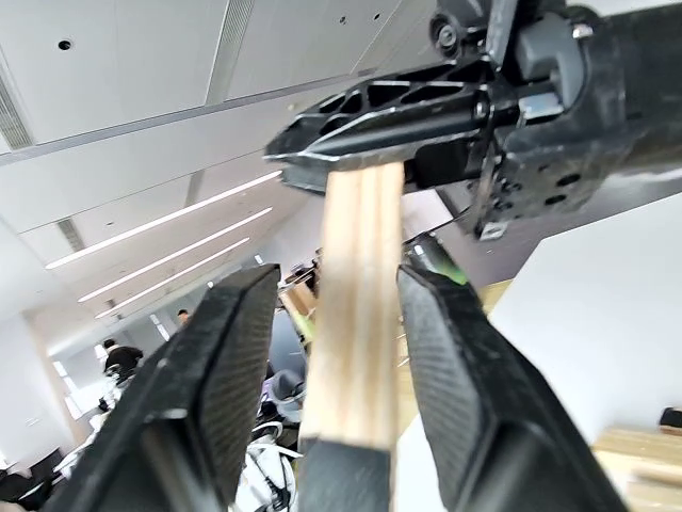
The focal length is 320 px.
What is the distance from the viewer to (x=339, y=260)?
113 millimetres

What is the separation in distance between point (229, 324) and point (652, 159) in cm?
16.6

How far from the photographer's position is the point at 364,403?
0.309 ft

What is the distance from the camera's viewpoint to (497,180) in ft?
0.393

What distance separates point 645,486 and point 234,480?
334 mm

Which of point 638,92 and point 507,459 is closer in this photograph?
point 507,459

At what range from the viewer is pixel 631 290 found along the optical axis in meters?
0.494

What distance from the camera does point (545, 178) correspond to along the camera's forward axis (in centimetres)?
12.1

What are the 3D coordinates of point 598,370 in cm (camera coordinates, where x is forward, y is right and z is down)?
(39.7, 31.9, 13.0)

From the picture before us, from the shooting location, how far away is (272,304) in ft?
0.285

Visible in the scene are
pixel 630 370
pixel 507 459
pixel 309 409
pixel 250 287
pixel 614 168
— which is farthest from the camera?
pixel 630 370

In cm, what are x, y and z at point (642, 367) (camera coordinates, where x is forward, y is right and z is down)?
(36.4, 34.3, 11.7)

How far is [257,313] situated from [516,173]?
0.340 ft

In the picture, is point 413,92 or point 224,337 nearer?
point 224,337

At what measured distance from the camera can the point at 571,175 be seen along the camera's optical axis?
0.402ft

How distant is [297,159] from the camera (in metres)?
0.123

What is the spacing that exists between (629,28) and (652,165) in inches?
2.08

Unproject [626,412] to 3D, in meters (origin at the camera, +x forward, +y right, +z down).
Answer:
(0.327, 0.292, 0.150)

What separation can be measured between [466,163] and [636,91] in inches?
2.46

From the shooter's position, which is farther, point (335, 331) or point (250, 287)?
point (335, 331)

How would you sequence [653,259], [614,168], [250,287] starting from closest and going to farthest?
[250,287], [614,168], [653,259]

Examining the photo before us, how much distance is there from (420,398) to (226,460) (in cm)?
4.4

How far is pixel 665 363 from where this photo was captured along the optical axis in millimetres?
350
